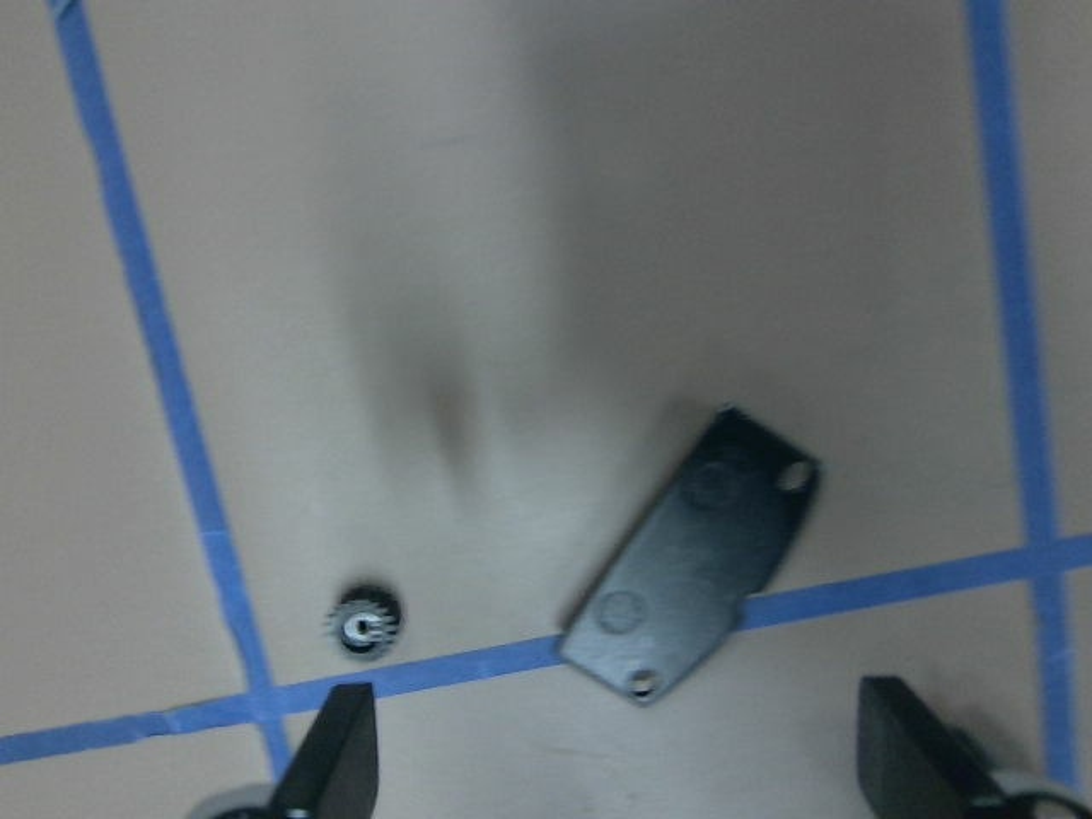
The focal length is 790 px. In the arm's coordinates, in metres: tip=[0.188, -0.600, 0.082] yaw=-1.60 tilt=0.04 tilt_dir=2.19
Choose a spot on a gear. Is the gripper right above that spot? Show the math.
Gear: at (365, 621)
Where the gripper would land: (601, 567)
Gap right in the picture ≈ -0.074 m
Gap up in the picture ≈ -0.019 m
Picture right, in the arm's axes = (cos(yaw), sin(yaw)) = (cos(-1.60), sin(-1.60)) = (-0.029, -1.000)
Picture up, in the arm's axes = (-sin(yaw), cos(yaw)) = (1.000, -0.029)
Move = gap right × picture right + gap up × picture up = -0.074 × (-0.029, -1.000) + (-0.019) × (1.000, -0.029) = (-0.017, 0.075) m
Target = tip + move = (0.188, -0.600) + (-0.017, 0.075) = (0.171, -0.525) m
Distance to move = √((-0.017)² + 0.075²) = 0.077 m
Lined up (within 0.02 m)? 0.077 ≥ 0.02, so no
